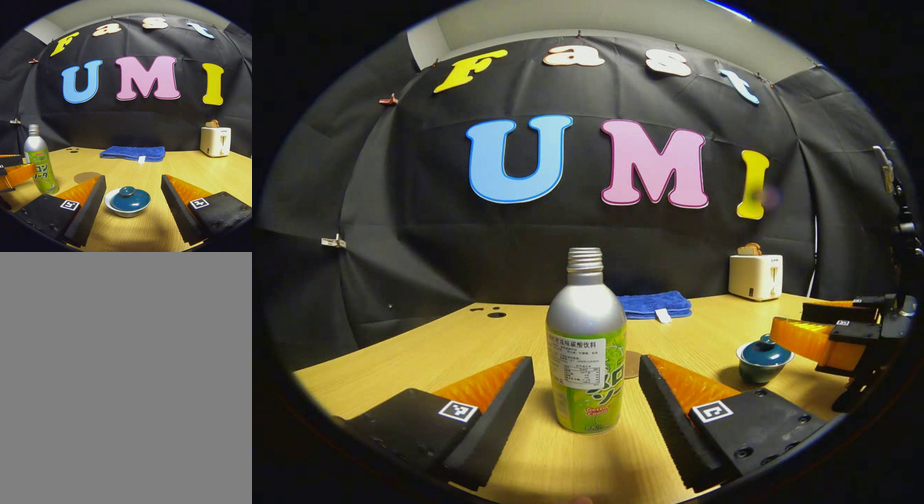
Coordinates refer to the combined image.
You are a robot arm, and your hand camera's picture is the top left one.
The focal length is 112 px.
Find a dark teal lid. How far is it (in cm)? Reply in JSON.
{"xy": [128, 200], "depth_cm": 13.9}
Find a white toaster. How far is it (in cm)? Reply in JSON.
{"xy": [215, 141], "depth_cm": 45.8}
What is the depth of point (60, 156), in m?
0.579
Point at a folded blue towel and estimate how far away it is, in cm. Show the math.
Location: (133, 153)
Endpoints: (100, 153), (165, 154)
Size in the image = √((165 − 100)² + (154 − 153)²) = 65 px
True size ≈ 37.1 cm
Distance from the camera = focal length × true size / size in the image = 112 × 37.1 / 65 = 63.9 cm
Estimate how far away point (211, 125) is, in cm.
54.2
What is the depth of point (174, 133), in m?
0.686
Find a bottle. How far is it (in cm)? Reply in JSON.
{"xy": [40, 161], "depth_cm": 16.7}
